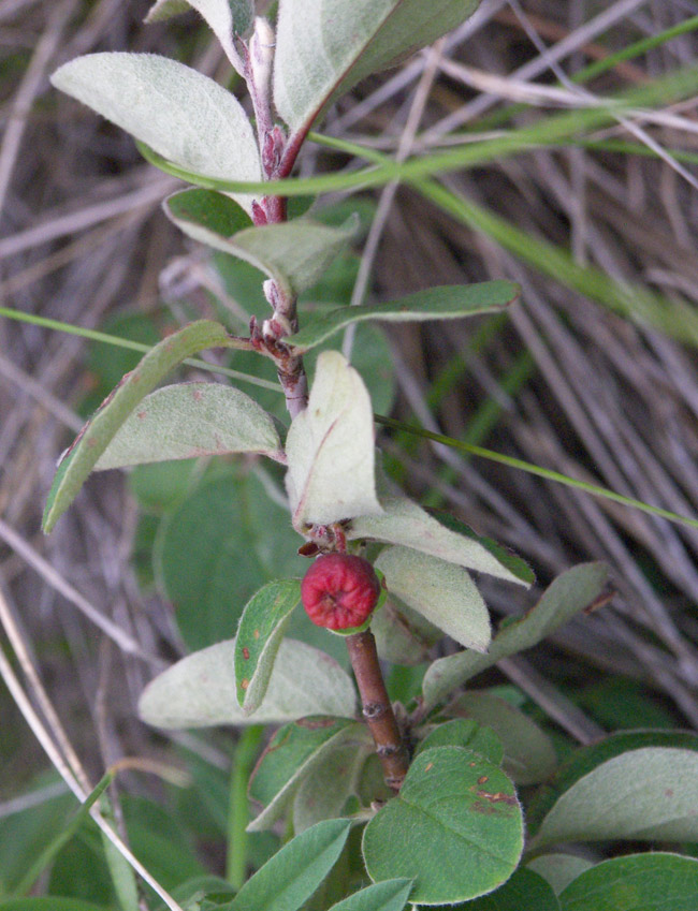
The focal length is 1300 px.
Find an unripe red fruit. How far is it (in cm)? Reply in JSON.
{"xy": [339, 591], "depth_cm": 12.7}
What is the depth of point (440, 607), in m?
0.134
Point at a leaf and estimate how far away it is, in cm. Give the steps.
Position in the image: (411, 309)
Opposite edges: (285, 339), (519, 288)
Apparent size = √((519 - 285)² + (339 - 288)²) = 239 px
True size ≈ 2.3 cm
Distance from the camera = focal length · true size / apparent size = 1300 · 2.3 / 239 = 12.5 cm
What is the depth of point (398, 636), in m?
0.153
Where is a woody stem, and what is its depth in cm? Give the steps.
Position in the image: (377, 707)
Opposite edges: (358, 634), (398, 789)
Apparent size = √((398 - 358)² + (789 - 634)²) = 160 px
True size ≈ 1.8 cm
Distance from the camera = focal length · true size / apparent size = 1300 · 1.8 / 160 = 14.6 cm
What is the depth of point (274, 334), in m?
0.135
